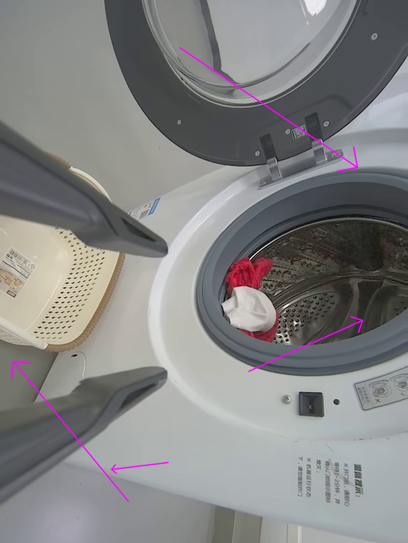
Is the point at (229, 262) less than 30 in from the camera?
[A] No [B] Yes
[B]
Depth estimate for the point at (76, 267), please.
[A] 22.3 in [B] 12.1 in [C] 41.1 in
[A]
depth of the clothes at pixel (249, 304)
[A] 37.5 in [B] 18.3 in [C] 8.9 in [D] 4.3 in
[B]
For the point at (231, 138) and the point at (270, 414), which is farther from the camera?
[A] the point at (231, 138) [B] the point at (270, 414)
[A]
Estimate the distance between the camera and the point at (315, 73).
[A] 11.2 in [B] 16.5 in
[B]
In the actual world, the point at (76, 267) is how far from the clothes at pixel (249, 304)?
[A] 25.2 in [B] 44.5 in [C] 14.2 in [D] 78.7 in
[C]
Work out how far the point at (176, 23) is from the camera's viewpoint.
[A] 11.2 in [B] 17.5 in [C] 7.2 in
[B]
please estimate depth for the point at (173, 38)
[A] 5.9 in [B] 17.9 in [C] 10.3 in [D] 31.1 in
[B]
